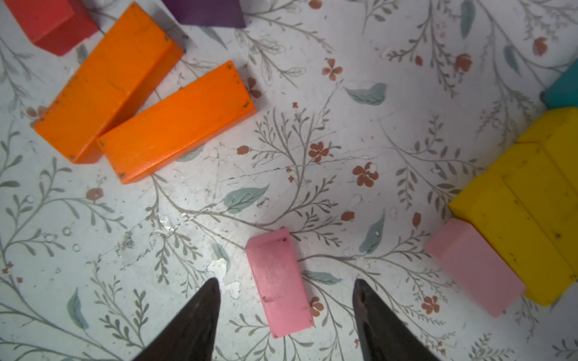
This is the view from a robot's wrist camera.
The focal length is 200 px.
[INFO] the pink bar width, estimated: 2.9 cm
